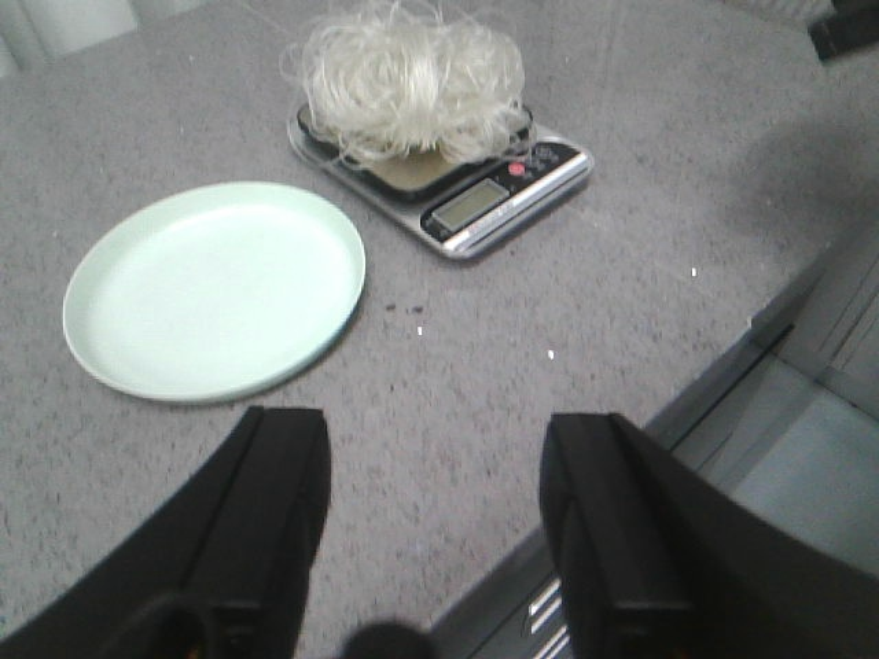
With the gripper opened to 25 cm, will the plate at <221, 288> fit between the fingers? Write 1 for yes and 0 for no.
1
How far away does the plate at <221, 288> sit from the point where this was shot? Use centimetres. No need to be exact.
About 44 cm
